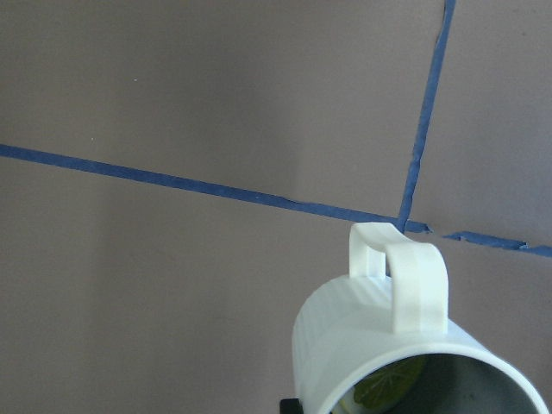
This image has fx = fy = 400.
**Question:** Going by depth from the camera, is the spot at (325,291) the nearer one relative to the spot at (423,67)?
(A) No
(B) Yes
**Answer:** (B)

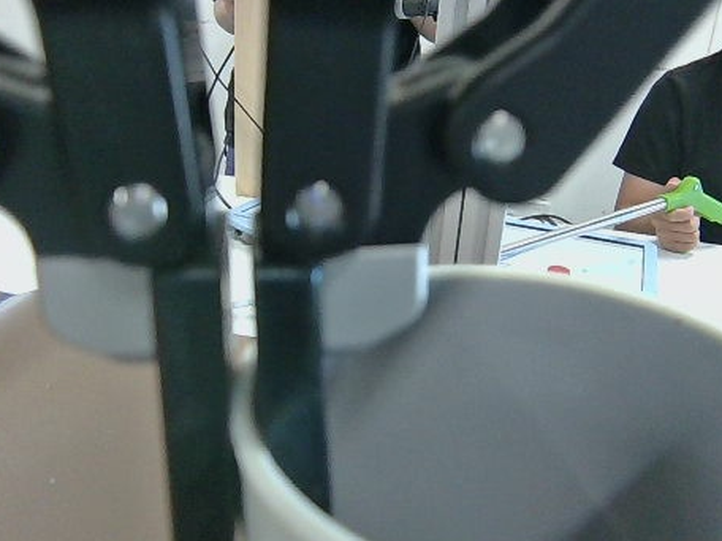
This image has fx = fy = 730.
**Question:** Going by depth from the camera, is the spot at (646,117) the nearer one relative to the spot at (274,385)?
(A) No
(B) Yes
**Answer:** (A)

